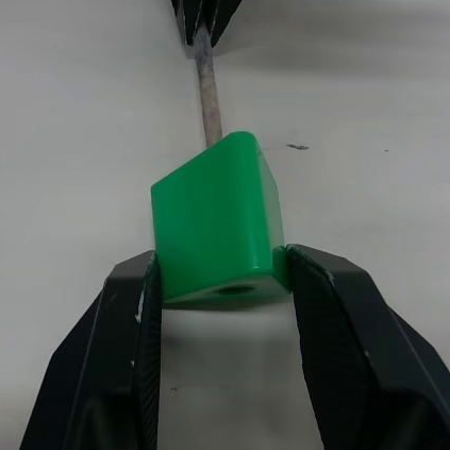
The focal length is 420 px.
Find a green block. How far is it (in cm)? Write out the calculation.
Pixel: (219, 239)
Edge pixels: (210, 147), (225, 299)
Apparent size = √((225 - 210)² + (299 - 147)²) = 153 px
Physical size ≈ 3.3 cm
Depth = focal length · physical size / apparent size = 420 · 3.3 / 153 = 9.1 cm
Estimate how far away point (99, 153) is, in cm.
11.1
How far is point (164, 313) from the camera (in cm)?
9.8
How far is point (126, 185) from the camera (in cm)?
10.8
